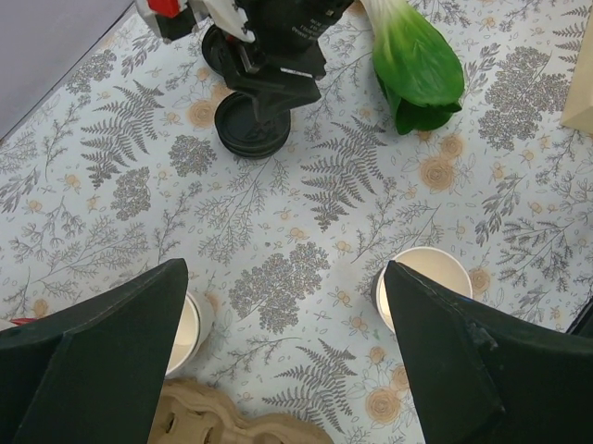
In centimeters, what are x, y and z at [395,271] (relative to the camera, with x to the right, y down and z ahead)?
(4.0, 1.8, 13.8)

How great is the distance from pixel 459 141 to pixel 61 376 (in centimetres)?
49.7

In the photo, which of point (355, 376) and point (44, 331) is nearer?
point (44, 331)

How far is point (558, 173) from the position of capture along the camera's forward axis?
0.457m

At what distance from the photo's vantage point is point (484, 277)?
44.0 cm

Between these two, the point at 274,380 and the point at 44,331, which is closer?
the point at 44,331

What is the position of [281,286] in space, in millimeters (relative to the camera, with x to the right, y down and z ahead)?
(-10, 75, 445)

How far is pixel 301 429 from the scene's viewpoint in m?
0.359

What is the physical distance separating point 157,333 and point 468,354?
0.299 feet

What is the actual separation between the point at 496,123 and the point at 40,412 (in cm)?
53.9

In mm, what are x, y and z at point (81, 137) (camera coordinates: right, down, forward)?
(-279, -118, 483)

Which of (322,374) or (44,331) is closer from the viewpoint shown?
(44,331)

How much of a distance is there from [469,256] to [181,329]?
1.131 ft

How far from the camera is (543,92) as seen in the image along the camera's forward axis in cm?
47.5

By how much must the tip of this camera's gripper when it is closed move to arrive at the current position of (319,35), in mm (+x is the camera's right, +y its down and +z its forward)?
(24, -163, 127)

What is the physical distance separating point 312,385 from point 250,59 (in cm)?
35.4

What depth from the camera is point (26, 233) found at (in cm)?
46.5

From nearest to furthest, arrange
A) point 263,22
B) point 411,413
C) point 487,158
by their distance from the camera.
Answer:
point 263,22
point 411,413
point 487,158

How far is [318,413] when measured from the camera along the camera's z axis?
0.421 m

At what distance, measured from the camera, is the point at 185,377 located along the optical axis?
0.431 m

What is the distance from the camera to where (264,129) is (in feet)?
1.461

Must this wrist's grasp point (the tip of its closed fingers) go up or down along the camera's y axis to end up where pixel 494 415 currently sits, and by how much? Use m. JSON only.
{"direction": "down", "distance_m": 0.020}

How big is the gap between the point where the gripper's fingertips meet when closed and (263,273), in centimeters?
30.3

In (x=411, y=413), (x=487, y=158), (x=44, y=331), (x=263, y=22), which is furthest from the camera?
(x=487, y=158)

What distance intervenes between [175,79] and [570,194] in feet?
1.757

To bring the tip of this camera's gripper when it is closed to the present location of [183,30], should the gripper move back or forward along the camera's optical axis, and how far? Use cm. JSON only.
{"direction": "forward", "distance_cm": 8.7}

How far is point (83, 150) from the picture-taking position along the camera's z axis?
18.90 inches
